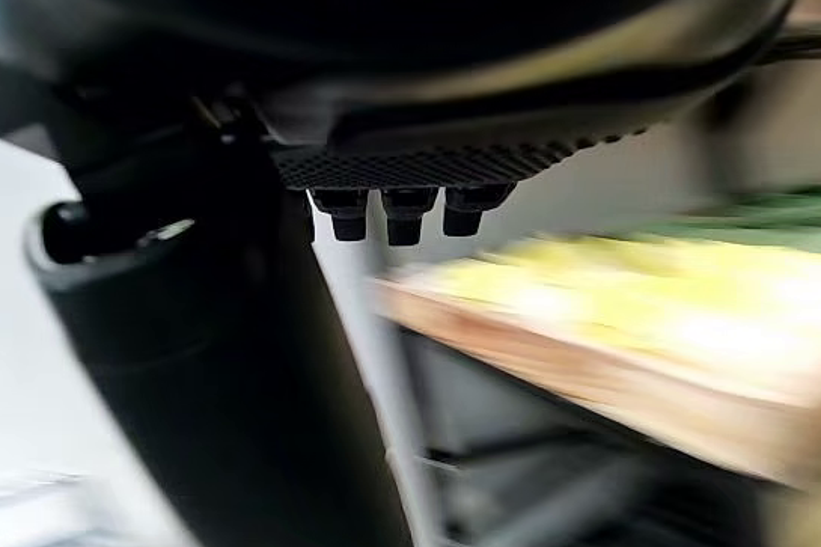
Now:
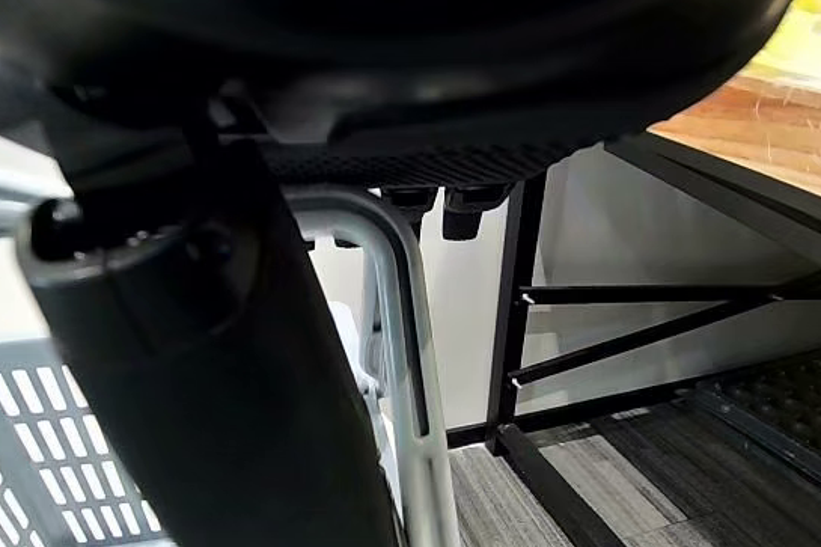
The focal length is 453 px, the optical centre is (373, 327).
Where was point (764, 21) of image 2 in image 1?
on the gripper
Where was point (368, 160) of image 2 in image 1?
on the gripper
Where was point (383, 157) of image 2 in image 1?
on the gripper
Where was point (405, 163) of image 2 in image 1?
on the gripper
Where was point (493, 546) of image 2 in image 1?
out of view
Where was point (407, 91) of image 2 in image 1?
on the gripper
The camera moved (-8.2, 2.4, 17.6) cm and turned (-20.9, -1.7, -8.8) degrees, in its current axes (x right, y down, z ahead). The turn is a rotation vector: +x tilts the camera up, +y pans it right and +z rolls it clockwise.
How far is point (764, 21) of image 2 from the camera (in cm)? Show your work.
In image 1: it moves with the camera, so can't triangulate
Estimated depth ≈ 4.8 cm
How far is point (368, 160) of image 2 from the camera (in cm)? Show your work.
In image 1: it moves with the camera, so can't triangulate
Estimated depth ≈ 6.5 cm
